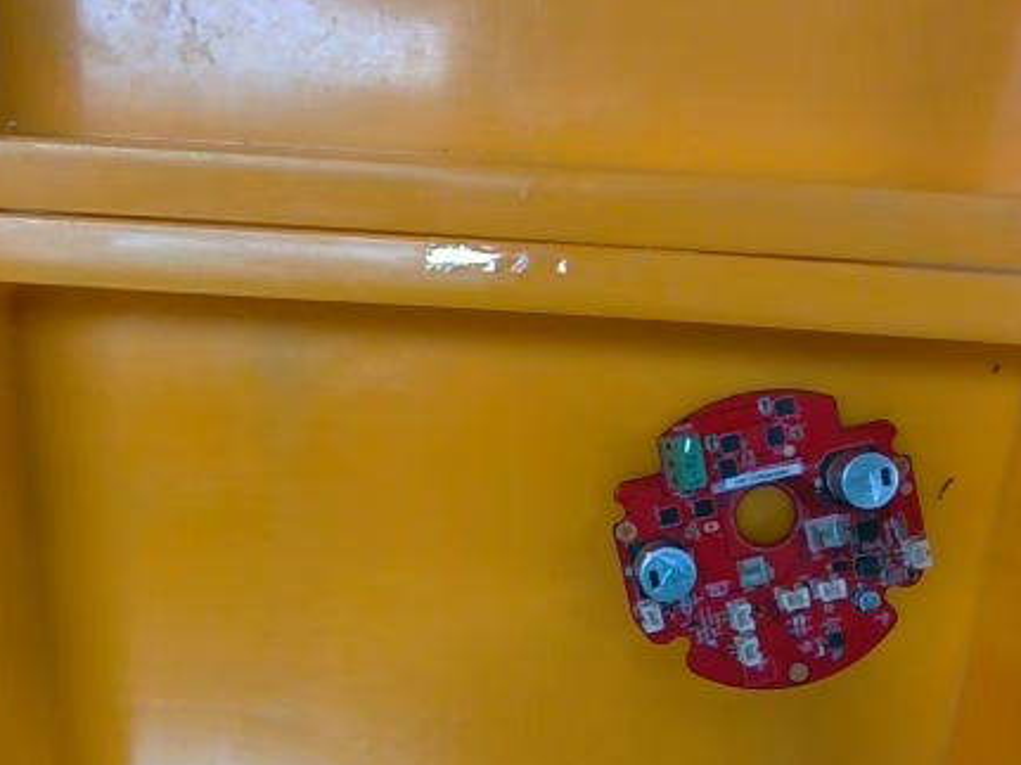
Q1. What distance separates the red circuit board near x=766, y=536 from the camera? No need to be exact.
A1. about 28 cm

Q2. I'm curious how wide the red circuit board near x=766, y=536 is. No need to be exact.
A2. about 9 cm

